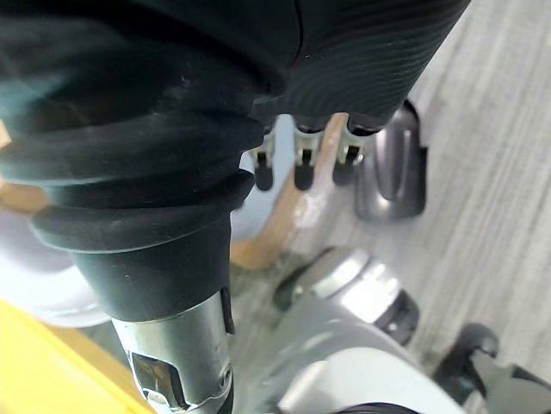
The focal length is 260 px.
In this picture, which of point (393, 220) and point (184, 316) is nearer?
point (184, 316)

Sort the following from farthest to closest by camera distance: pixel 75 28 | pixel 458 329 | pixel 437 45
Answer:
1. pixel 458 329
2. pixel 437 45
3. pixel 75 28

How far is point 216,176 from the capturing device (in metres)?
0.066

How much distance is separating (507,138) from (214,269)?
73.6 centimetres

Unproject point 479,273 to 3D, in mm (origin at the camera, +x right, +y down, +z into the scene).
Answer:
(438, 118, 537)

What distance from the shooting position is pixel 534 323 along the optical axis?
514 mm

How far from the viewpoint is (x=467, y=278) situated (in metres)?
0.540

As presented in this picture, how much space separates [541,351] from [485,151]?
0.428m

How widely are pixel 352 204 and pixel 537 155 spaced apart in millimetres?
402

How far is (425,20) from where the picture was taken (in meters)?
0.060

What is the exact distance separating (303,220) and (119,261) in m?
0.541

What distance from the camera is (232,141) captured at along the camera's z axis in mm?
65

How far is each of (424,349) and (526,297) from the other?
23.4 cm

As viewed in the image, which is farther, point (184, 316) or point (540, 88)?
point (540, 88)

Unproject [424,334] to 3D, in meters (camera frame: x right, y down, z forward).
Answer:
(0.325, 0.245, 0.541)

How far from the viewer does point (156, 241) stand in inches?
2.46

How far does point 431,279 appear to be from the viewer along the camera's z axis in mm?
551

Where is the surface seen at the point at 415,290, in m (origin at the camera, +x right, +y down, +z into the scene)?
(0.313, 0.156, 0.553)

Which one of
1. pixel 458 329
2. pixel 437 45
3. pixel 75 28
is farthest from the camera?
pixel 458 329

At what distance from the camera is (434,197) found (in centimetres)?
56.2

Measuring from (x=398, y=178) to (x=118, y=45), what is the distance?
59.4 centimetres

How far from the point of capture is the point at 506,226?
0.540m
